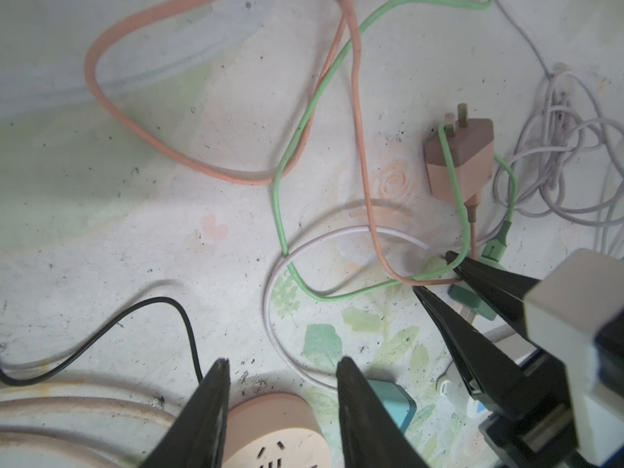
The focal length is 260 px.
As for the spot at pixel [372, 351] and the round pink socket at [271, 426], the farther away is the spot at pixel [372, 351].
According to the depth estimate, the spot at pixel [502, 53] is 22 centimetres from the camera.
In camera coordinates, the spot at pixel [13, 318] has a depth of 12 centimetres.
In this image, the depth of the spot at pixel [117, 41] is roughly 11 centimetres.
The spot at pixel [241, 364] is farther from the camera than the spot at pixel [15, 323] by 7 centimetres.
